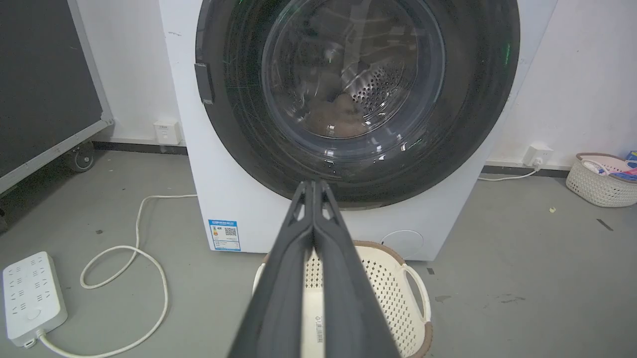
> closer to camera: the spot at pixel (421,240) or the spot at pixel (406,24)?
the spot at pixel (406,24)
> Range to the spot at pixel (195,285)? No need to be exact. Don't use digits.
fifty-nine centimetres
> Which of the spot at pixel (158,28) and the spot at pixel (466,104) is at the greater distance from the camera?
the spot at pixel (158,28)
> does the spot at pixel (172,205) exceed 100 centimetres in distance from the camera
no
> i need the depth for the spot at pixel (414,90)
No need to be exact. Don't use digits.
forty-five centimetres
